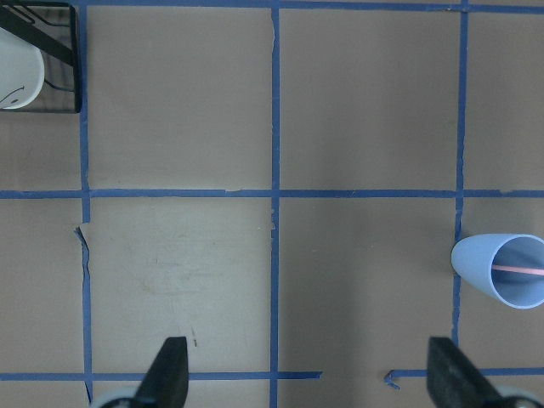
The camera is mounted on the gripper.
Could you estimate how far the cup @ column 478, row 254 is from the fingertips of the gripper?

It's 14 in.

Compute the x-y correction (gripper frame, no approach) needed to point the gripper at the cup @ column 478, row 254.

It's 8 in to the right and 1 in down in the gripper's frame.

